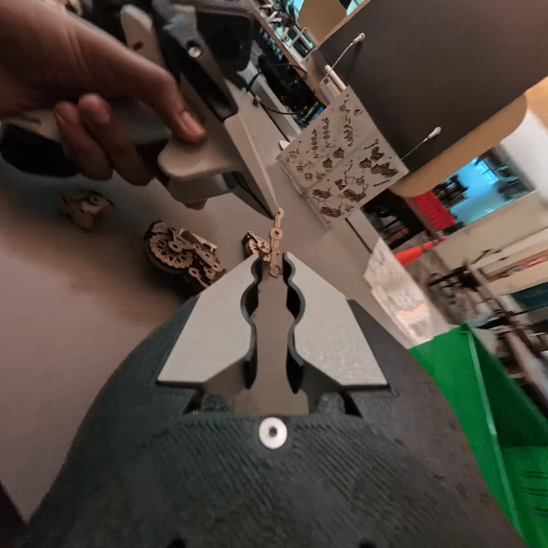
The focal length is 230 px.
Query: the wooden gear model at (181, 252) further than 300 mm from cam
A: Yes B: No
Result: B
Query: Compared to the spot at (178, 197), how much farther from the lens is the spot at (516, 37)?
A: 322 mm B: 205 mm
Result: B
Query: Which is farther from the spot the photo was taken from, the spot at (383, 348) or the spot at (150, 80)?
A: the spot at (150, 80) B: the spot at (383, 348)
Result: A
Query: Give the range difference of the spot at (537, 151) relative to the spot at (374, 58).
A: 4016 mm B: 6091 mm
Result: A
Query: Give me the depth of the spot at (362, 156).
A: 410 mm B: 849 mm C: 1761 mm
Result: A
